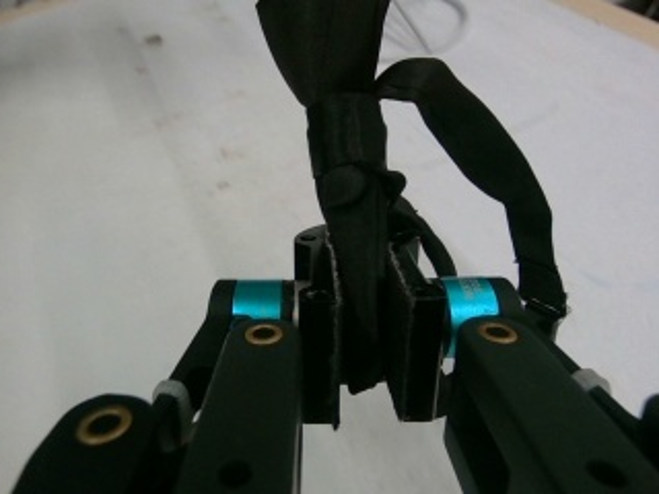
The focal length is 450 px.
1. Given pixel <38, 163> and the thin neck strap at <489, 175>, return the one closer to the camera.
thin neck strap at <489, 175>
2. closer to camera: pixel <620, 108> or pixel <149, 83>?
pixel <620, 108>
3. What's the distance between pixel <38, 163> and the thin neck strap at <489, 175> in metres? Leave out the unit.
0.346
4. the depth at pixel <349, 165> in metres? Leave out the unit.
0.085
